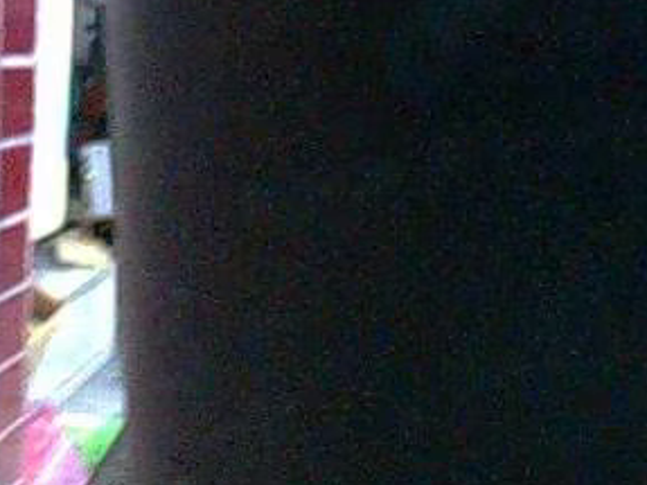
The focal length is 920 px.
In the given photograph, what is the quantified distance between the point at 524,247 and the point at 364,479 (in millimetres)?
21

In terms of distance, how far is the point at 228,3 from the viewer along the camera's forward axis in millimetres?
61

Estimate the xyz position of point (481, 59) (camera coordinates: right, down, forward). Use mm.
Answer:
(10, -12, 62)

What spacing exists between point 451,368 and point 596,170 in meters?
0.017

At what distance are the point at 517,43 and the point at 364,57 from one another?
0.033 feet

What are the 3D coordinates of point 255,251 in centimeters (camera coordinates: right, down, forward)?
(-0.5, 0.1, 6.6)

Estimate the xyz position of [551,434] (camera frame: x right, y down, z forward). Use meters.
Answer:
(0.016, 0.014, 0.069)

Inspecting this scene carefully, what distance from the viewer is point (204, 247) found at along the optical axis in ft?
0.217

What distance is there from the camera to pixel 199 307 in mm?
68

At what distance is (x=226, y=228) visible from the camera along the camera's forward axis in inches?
2.57

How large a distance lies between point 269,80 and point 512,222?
0.063 feet

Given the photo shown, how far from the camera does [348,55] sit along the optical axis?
0.203 feet

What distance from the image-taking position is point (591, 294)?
0.065m

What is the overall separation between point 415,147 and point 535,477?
0.027 meters

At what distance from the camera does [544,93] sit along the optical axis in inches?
2.47

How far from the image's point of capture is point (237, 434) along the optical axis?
0.232 feet

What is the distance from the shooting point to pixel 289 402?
0.069 m

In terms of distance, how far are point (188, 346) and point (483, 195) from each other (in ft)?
0.081
